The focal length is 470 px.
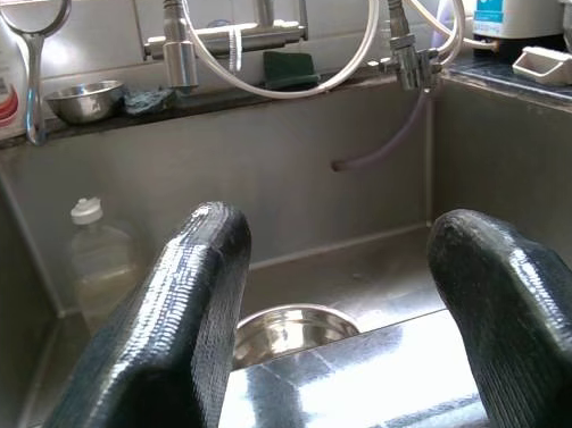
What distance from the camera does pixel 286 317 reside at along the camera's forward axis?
497 mm

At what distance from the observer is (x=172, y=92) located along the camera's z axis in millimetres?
526

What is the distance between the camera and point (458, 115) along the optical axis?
53.0 centimetres

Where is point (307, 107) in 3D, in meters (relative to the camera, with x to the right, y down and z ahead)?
(0.027, -0.132, 0.558)

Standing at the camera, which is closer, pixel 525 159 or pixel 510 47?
pixel 525 159

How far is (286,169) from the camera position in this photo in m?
0.59

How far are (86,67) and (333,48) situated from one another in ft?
0.99

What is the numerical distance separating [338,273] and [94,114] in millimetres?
349

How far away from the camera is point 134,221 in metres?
0.57

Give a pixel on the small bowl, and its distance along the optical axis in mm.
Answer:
[291,330], 493 mm

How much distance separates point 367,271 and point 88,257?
0.33 meters

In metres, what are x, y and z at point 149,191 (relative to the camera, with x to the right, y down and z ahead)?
(-0.164, -0.028, 0.559)

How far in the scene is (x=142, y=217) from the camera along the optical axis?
57.0 centimetres

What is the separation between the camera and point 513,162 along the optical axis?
0.46m

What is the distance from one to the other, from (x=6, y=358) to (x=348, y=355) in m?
0.41

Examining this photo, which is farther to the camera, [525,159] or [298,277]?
[298,277]

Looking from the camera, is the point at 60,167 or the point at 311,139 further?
the point at 311,139

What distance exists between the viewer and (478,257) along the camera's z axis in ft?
0.26
